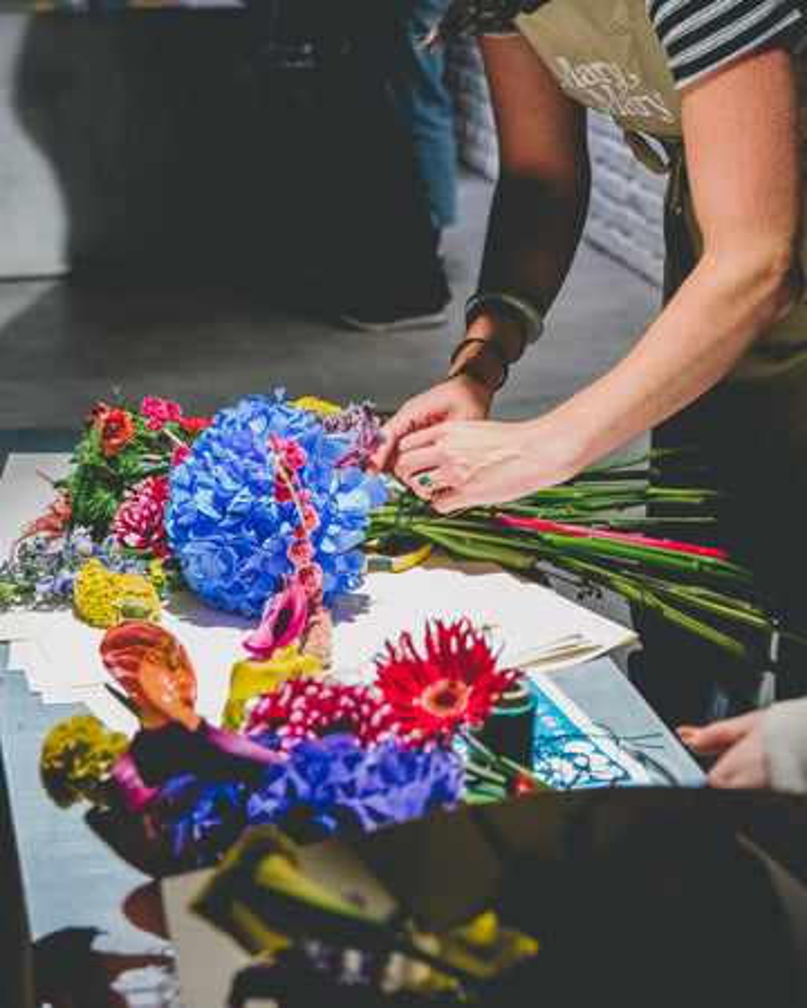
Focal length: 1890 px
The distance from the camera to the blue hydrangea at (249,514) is 1.66 m.
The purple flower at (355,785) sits 1.32 m from the camera.
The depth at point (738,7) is 1.53 m.
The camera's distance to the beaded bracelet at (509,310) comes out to 1.93 m.
